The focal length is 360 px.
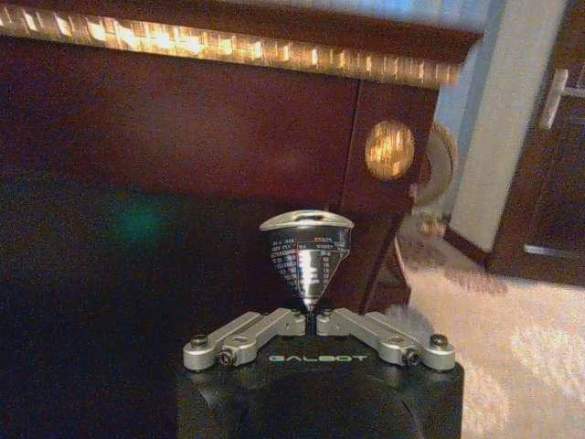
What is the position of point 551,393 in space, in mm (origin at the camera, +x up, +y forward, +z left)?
(-524, 1082, -803)

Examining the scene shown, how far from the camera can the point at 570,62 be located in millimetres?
1557

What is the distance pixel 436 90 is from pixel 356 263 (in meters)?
0.19

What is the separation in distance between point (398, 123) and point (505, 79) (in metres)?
2.06

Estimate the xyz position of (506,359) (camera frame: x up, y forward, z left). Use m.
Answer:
(-0.473, 1.214, -0.748)

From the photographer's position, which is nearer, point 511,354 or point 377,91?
point 377,91

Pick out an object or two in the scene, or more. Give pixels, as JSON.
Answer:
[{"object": "small silvery can", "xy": [308, 243]}]

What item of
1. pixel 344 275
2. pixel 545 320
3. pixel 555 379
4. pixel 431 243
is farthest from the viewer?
pixel 431 243

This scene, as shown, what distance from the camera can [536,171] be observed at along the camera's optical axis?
1.70 meters

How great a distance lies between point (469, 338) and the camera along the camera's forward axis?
130.6cm

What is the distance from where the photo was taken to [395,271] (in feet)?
4.08

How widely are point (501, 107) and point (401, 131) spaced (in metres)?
2.03

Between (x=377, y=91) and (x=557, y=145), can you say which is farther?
(x=557, y=145)

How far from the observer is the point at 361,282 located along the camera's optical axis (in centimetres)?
40.0

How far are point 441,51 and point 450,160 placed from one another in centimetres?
95.4

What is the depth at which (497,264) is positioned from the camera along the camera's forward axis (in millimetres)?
1869

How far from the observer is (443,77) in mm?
292

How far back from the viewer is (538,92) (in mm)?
1690
